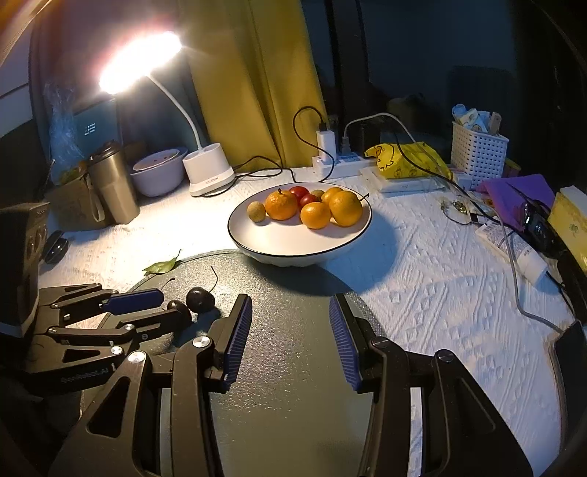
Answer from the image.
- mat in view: 1.
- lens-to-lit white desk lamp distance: 45.1cm.
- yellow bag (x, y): [393, 165]
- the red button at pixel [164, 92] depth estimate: No red button in view.
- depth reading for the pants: Not visible.
